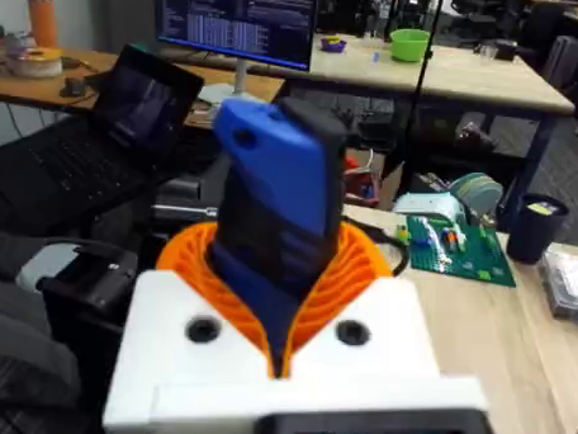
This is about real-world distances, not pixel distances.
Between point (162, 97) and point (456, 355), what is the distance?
731mm

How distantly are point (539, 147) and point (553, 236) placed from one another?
197.6 cm

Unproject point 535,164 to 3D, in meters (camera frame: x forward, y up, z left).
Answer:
(2.722, 0.302, -1.400)

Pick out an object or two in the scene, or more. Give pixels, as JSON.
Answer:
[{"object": "screwdriver", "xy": [276, 213]}]

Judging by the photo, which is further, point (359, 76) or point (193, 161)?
point (359, 76)

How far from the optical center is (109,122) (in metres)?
1.041

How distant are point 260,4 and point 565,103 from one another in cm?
171.6

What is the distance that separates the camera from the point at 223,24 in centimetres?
156.5

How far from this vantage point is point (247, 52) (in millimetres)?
1581

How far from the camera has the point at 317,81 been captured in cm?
241.4

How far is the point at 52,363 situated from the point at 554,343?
27.95 inches

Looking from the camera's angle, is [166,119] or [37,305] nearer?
[37,305]

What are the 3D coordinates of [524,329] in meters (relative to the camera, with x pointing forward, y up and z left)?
(0.764, -0.178, -0.372)

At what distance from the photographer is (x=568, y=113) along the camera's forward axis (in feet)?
7.719

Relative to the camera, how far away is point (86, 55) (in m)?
1.976

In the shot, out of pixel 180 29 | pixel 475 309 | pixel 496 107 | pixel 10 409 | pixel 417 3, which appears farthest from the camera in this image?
pixel 417 3

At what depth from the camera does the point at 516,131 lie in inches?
171.04

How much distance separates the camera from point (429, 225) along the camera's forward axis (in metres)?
0.990
